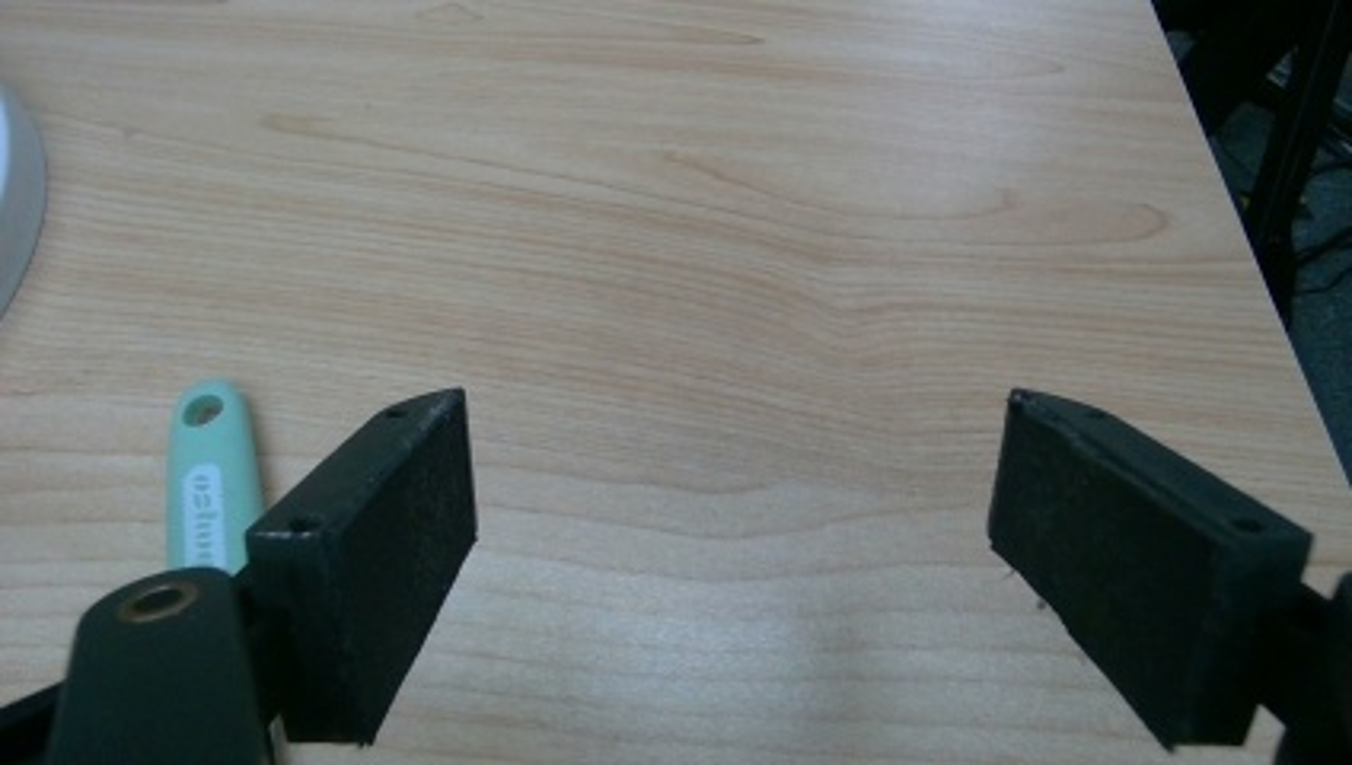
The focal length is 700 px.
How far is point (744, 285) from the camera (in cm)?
17.5
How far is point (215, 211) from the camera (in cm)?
18.1
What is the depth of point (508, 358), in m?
0.162
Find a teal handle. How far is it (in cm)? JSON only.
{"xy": [212, 479], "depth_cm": 13.7}
